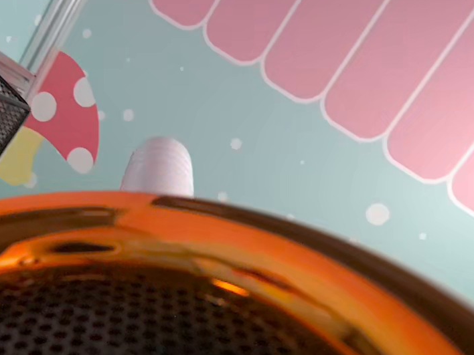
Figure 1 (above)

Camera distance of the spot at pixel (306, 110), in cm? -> ~77.0cm.
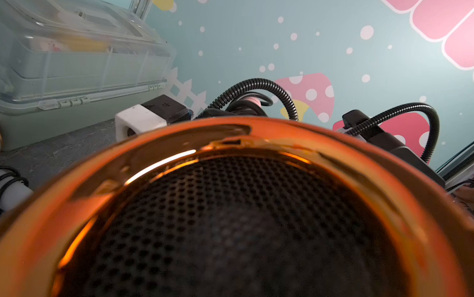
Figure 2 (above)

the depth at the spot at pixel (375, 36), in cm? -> ~52.5cm.
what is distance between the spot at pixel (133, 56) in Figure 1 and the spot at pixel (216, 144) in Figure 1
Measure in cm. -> ~19.2cm.
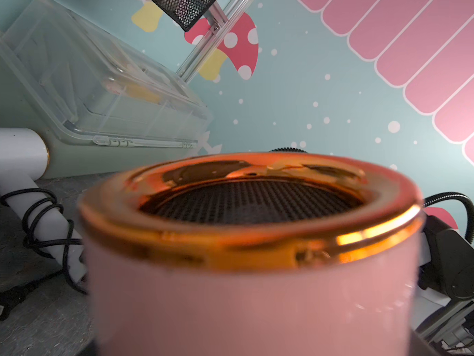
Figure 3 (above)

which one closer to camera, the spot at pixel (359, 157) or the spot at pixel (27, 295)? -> The spot at pixel (27, 295).
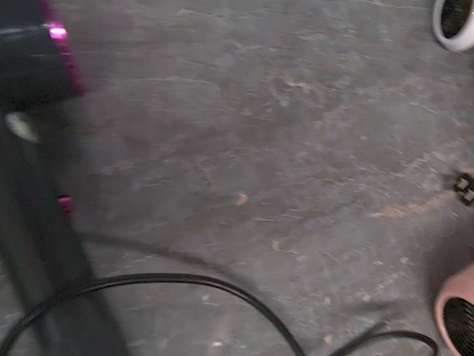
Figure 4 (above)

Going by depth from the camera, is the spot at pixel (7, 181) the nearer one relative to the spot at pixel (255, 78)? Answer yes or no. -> Yes.
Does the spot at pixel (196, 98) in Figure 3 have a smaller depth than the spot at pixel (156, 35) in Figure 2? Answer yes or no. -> No.
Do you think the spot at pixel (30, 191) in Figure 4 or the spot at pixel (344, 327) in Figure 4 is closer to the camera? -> The spot at pixel (30, 191) in Figure 4.
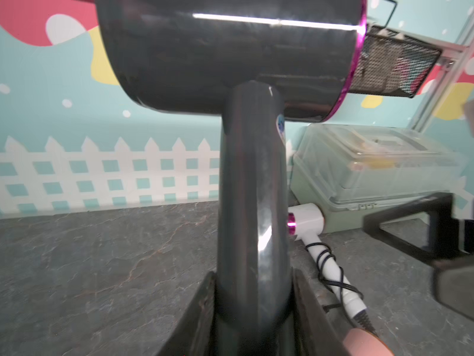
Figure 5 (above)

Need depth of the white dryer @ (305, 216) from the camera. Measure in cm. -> ~44.9cm.
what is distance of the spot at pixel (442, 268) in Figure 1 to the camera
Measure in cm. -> ~78.2cm.
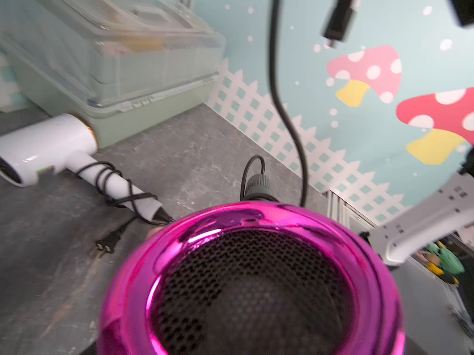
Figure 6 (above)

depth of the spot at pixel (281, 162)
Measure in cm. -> ~75.9cm.
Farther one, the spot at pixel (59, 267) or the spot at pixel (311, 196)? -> The spot at pixel (311, 196).
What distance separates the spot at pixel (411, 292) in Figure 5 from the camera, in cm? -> ~40.1cm.
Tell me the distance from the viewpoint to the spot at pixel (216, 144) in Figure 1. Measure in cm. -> ~75.9cm.
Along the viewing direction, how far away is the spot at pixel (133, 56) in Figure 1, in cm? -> ~75.2cm.
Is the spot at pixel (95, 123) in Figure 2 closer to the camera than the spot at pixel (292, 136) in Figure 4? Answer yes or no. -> No.
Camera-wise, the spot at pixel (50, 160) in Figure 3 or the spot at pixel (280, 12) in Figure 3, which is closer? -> The spot at pixel (50, 160) in Figure 3.
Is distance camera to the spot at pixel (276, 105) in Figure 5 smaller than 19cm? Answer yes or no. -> Yes.
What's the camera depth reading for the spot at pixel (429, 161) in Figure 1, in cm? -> ~78.2cm.
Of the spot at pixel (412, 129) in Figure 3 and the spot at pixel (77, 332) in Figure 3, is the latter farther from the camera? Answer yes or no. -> No.
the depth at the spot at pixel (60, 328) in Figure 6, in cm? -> ~26.5cm.
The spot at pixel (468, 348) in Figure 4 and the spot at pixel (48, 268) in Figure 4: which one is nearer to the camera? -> The spot at pixel (48, 268) in Figure 4.
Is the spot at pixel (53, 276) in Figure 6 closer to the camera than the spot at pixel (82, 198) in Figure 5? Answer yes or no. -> Yes.
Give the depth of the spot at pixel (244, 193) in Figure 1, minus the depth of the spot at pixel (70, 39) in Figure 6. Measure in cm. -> 45.9cm.
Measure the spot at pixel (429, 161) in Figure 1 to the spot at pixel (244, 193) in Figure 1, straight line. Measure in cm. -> ~25.7cm.
